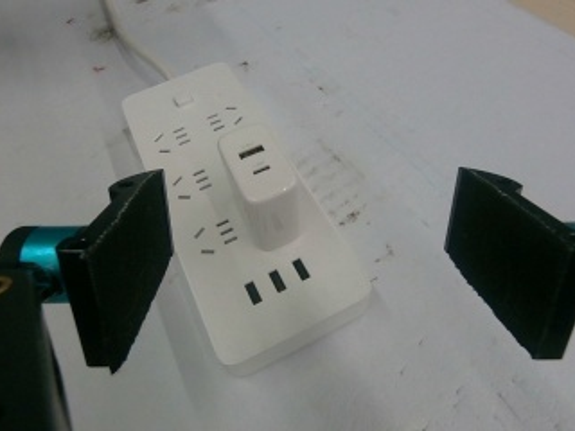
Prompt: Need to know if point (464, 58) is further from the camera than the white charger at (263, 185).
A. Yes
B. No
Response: A.

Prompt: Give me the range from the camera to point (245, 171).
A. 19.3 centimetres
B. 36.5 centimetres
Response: A.

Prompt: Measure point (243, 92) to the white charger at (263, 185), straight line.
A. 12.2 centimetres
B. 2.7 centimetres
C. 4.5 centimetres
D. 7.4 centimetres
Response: A.

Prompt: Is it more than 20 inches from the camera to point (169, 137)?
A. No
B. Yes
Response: A.

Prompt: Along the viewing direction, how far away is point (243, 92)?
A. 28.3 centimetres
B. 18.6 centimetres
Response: A.

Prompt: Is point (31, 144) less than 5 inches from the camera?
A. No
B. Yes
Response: A.

